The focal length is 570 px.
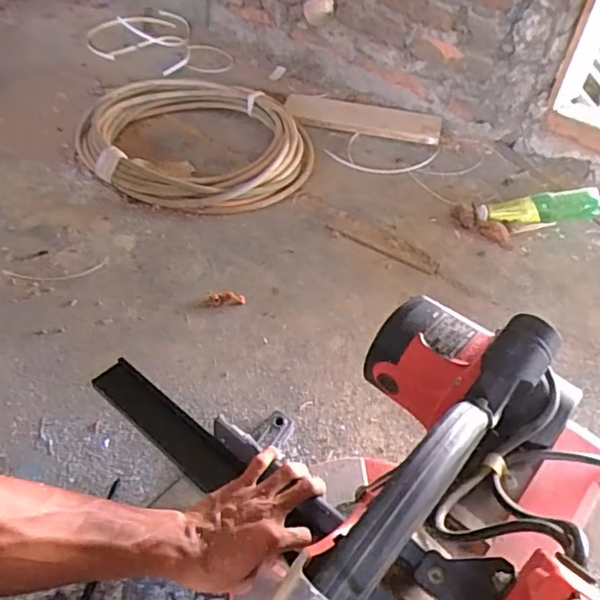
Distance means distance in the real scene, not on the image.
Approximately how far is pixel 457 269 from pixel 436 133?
0.39m

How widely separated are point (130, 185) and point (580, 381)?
2.683ft

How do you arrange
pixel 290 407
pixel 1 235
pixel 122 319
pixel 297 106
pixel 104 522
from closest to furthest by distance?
pixel 104 522 → pixel 290 407 → pixel 122 319 → pixel 1 235 → pixel 297 106

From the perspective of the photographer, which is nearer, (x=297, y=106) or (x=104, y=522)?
(x=104, y=522)

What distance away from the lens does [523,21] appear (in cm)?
104.1

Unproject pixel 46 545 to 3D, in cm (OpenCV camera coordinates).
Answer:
(-17.0, 16.5, 38.4)

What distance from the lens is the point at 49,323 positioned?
2.718ft

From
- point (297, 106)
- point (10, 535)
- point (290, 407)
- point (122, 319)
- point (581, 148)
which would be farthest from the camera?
point (297, 106)

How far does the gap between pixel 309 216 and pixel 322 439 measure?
45.5 centimetres

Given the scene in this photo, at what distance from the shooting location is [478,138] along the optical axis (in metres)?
1.23

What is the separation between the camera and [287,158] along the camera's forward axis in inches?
42.51

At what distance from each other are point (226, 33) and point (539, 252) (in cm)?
103.3

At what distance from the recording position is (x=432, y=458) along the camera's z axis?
328 millimetres

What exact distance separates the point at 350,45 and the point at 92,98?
58.7 cm

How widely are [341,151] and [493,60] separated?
0.35 meters

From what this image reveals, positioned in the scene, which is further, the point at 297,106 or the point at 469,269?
the point at 297,106

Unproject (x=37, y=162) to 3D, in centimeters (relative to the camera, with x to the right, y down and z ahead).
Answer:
(-50.9, -26.7, 110.7)

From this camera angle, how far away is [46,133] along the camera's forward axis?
46.14 inches

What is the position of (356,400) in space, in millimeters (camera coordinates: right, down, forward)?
(77, 138, 784)

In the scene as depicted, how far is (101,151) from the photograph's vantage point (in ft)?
3.51

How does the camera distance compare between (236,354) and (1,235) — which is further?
(1,235)

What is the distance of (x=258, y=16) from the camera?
55.92 inches

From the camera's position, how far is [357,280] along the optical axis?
93.6cm
